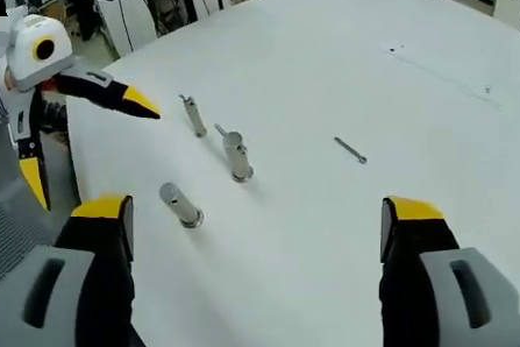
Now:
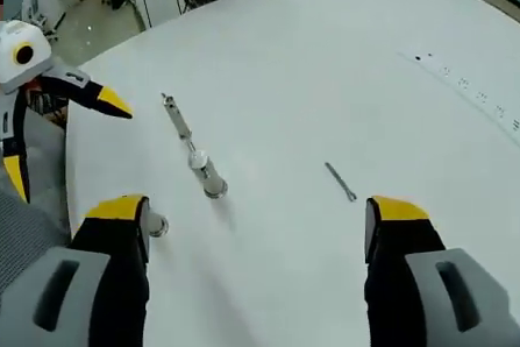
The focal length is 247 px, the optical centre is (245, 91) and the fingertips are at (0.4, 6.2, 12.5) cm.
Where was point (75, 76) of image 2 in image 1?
[96, 75]
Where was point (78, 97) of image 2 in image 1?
[100, 97]
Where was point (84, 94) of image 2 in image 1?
[107, 94]
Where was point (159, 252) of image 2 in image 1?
[196, 242]
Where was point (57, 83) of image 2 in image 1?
[77, 82]
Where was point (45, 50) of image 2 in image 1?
[67, 46]
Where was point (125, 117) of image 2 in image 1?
[151, 117]
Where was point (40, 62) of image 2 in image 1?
[60, 58]
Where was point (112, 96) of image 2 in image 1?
[138, 95]
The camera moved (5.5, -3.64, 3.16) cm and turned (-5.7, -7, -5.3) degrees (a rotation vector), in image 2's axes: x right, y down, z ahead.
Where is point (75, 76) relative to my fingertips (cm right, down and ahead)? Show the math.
In image 1: (96, 75)
Lens distortion: too large to triangulate
Estimated depth ≈ 24.7 cm
Right of the camera ≈ -20.6 cm
Down from the camera ≈ -1.9 cm
Offset = (right, down, depth) − fingertips = (-20.6, -1.9, 24.7) − (0.4, 6.2, 12.5) = (-21.0, -8.1, 12.2) cm
Would the fingertips close on that exact spot? no
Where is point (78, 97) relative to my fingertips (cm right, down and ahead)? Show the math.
In image 1: (100, 97)
Lens distortion: too large to triangulate
Estimated depth ≈ 24.2 cm
Right of the camera ≈ -19.5 cm
Down from the camera ≈ 0.6 cm
Offset = (right, down, depth) − fingertips = (-19.5, 0.6, 24.2) − (0.4, 6.2, 12.5) = (-19.9, -5.6, 11.7) cm
Would the fingertips close on that exact spot? no
